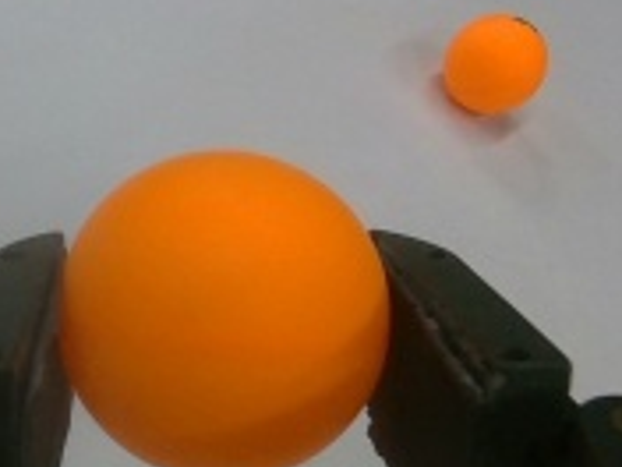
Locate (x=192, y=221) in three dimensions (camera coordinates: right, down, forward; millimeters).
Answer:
(-11, -1, 71)

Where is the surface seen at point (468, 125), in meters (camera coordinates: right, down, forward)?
(0.064, -0.045, 0.347)

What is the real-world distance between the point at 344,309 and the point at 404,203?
9.20 inches

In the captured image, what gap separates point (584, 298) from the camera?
12.44 inches

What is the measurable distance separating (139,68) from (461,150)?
13.7cm

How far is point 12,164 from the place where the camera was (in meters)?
0.234

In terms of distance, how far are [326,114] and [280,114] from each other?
0.82 inches

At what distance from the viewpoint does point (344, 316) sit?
0.072 meters

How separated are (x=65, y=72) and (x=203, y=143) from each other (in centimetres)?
5.6

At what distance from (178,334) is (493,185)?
27.7cm

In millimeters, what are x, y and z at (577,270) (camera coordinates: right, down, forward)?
(100, 15, 324)

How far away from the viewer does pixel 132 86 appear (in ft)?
0.905

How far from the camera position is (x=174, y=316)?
6.9 cm

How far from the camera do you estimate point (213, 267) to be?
6.8cm

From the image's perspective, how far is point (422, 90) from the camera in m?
0.348

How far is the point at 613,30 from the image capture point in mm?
448

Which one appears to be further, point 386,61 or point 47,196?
point 386,61

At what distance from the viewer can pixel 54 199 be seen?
234 millimetres

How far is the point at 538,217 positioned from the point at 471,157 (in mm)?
35
